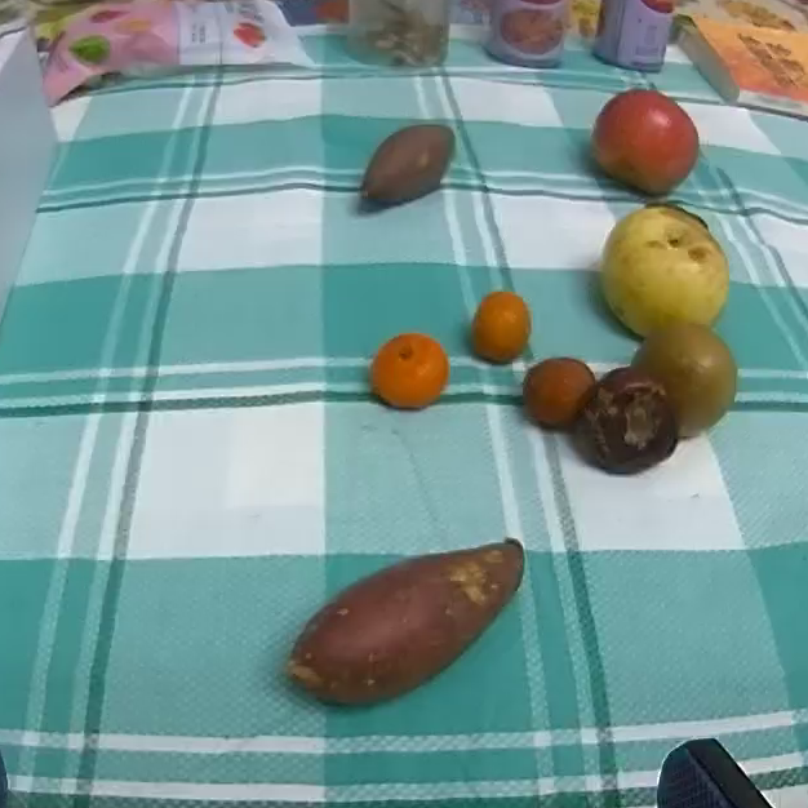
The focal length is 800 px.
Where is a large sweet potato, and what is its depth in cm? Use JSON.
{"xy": [405, 621], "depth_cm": 24.0}
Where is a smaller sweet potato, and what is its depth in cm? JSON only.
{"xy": [409, 163], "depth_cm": 41.2}
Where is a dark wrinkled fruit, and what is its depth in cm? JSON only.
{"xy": [625, 418], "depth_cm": 29.5}
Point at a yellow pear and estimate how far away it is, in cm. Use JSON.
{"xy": [664, 270], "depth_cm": 32.8}
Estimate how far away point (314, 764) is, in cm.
24.7
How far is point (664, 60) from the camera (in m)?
0.568
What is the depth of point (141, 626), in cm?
27.8
